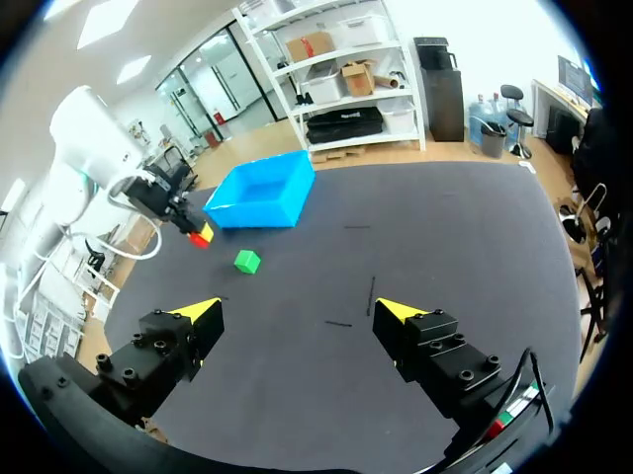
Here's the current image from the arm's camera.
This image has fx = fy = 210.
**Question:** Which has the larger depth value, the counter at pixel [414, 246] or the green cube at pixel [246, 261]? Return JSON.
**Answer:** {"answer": "green cube"}

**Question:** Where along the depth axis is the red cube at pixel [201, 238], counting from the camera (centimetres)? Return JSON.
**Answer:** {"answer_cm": 37.0}

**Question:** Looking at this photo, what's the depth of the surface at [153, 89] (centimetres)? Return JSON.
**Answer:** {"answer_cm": 307.9}

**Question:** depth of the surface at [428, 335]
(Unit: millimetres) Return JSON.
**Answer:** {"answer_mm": 63}

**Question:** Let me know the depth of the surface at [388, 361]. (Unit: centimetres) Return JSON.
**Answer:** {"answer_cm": 19.6}

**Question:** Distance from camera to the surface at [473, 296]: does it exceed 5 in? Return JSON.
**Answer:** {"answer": true}

